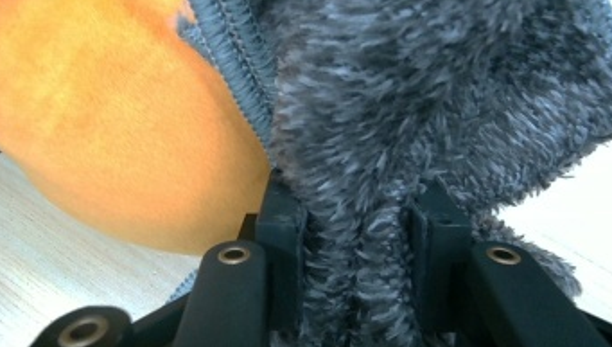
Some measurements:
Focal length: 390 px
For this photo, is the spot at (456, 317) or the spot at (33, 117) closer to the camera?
the spot at (456, 317)
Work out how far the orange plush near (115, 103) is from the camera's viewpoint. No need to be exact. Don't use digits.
eight centimetres
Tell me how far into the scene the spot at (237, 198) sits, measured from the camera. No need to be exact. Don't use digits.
nine centimetres
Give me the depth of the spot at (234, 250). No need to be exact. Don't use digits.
seven centimetres
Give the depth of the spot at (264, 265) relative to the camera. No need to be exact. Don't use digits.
seven centimetres
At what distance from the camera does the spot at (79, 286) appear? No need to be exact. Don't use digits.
nineteen centimetres
